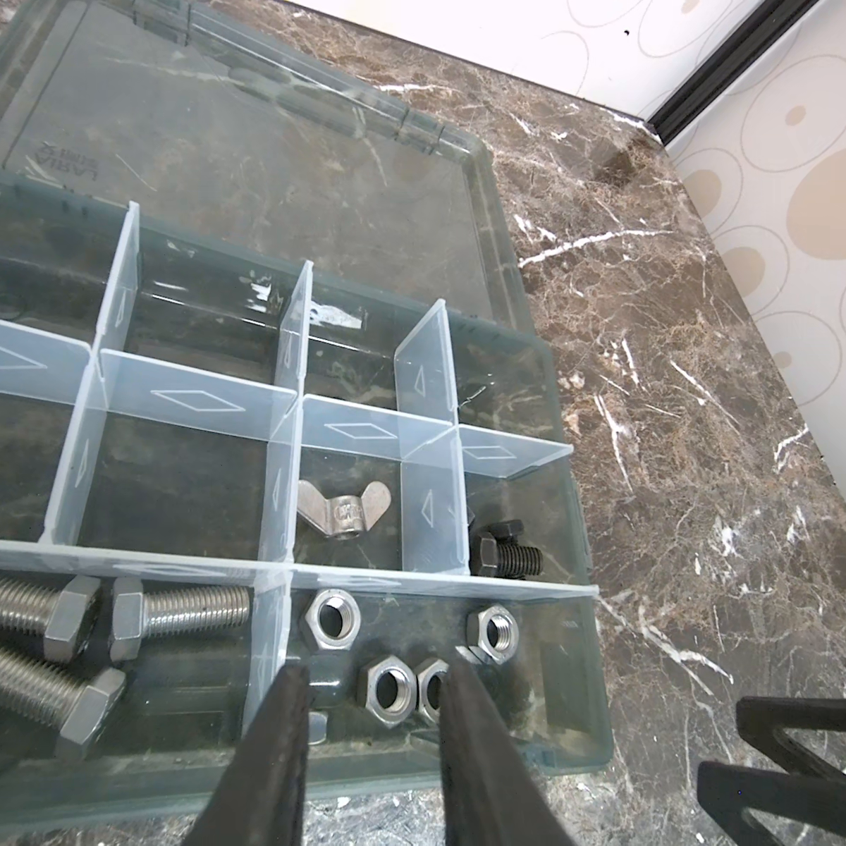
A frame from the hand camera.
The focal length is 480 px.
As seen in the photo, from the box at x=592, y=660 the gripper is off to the left.
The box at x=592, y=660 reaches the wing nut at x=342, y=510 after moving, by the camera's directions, 11.3 cm left, 6.3 cm up and 0.5 cm forward.
